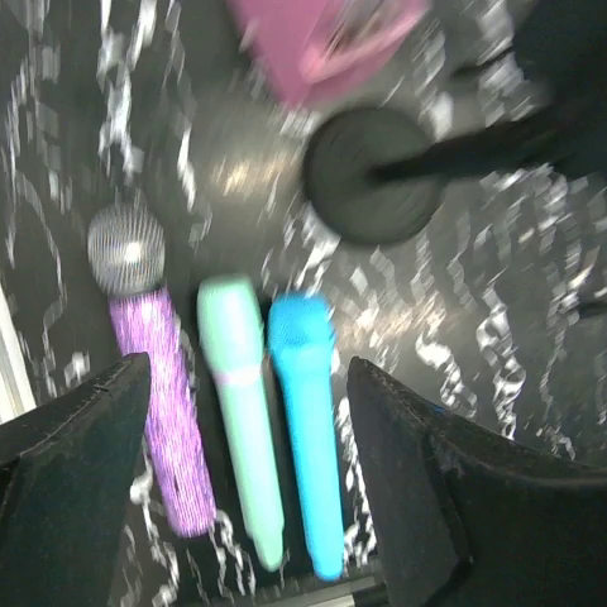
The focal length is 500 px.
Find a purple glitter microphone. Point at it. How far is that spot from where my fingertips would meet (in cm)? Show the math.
Where the fingertips would meet: at (247, 368), depth: about 14.9 cm
Purple glitter microphone: at (127, 239), depth: about 30.9 cm
Forward = object depth - fingertip depth = 30.9 - 14.9 = 16.0 cm
Right of the fingertips: about -7.7 cm
Down from the fingertips: about -6.0 cm
Straight-line distance = sqrt(forward^2 + right^2 + down^2) = sqrt(16.0^2 + (-7.7)^2 + (-6.0)^2) = 18.7 cm
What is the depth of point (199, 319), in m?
0.345
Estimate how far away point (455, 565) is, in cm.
7.2
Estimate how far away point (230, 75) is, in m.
0.345
